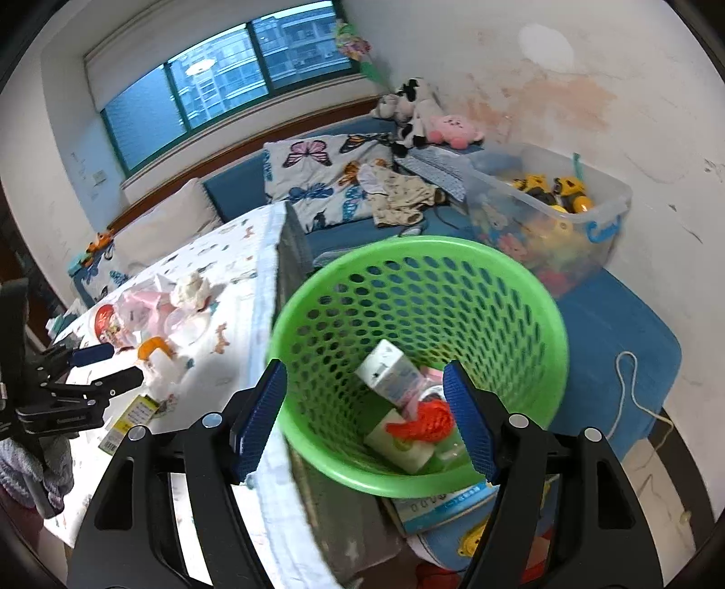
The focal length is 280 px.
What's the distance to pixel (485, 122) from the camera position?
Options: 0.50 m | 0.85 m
0.85 m
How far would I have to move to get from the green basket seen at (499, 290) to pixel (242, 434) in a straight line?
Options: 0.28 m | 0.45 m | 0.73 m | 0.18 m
0.28 m
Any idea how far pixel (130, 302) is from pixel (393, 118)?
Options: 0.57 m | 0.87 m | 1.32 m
1.32 m
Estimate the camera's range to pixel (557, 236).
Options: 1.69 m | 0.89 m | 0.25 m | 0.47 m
0.47 m
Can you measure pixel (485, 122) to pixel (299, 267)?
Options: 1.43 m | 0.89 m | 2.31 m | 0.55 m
0.89 m
